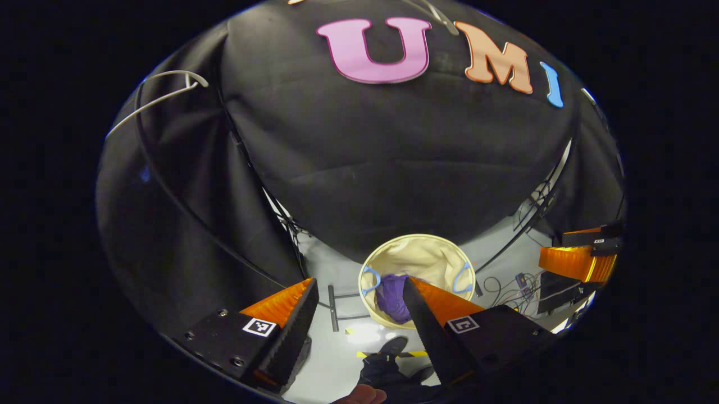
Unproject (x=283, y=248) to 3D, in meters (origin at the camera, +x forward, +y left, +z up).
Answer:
(0.644, 0.298, -0.195)

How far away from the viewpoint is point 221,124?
36.7cm

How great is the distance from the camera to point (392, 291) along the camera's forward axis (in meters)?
0.63

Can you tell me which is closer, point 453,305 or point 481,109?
point 453,305

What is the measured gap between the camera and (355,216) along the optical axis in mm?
660

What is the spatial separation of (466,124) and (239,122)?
0.67 meters

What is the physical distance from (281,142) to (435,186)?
515 mm

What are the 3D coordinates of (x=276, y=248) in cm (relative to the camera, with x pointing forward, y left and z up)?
(61.2, 31.2, -18.5)

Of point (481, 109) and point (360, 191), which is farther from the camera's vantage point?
point (360, 191)

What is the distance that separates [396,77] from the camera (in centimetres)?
34.2

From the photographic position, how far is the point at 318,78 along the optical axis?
0.34m

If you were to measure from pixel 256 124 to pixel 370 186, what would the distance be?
42.0 centimetres

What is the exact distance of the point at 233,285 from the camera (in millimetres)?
416

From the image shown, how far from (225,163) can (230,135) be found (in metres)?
0.10

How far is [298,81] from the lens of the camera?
33.8 cm

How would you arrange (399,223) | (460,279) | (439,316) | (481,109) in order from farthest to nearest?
1. (399,223)
2. (460,279)
3. (481,109)
4. (439,316)

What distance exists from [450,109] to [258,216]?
71.8cm

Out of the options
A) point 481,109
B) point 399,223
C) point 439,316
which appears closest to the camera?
point 439,316

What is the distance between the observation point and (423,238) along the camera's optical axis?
564 millimetres

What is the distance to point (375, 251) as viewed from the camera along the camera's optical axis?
50.9cm

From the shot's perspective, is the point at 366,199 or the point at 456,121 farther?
the point at 366,199

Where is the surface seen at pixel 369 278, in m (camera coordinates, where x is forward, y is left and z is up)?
(0.468, -0.029, -0.233)

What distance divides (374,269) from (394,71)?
679mm
